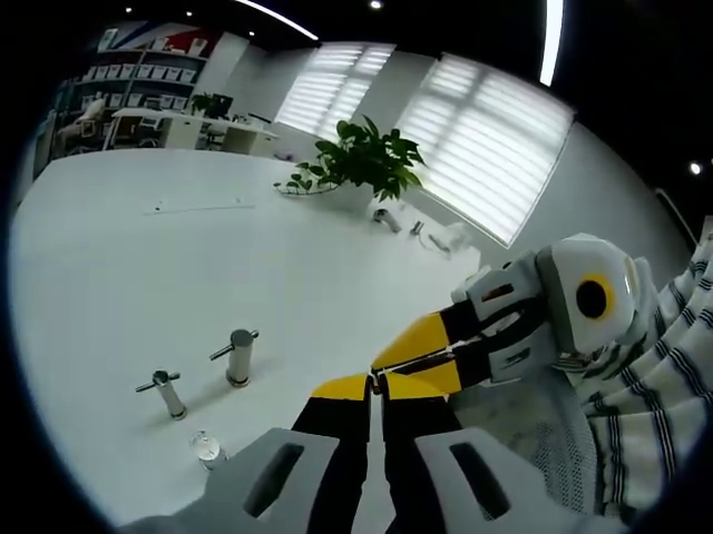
Query: For this image, is the camera closer to the surface at (267, 268) or not, when compared with the surface at (468, 147)?
Result: yes
Query: Are the camera and the surface at (215, 100) separated by more than 4.9 ft?
Result: yes
Query: Work out how far the surface at (192, 223) is from the camera's viewpoint. (in feet) Roughly is fine.
Result: 1
Query: Farther one, the surface at (408, 142) or the surface at (450, 194)?
Result: surface at (450, 194)
Query: how far away is the surface at (538, 243) from the camera in this shot
(in feet) Roughly is fine.
Result: 6
Query: If I drew a straight line from the surface at (538, 243) to the surface at (267, 268), how long would it be? (in feet) Roughly is fine.
Result: 8
Query: Measure the straight-line distance from the surface at (450, 194) to the surface at (215, 100). (in feet) Roughly is fine.
Result: 11
Query: In the actual world, the surface at (408, 142) is how far from the surface at (192, 223)? (in feet) Roughly is fine.
Result: 2
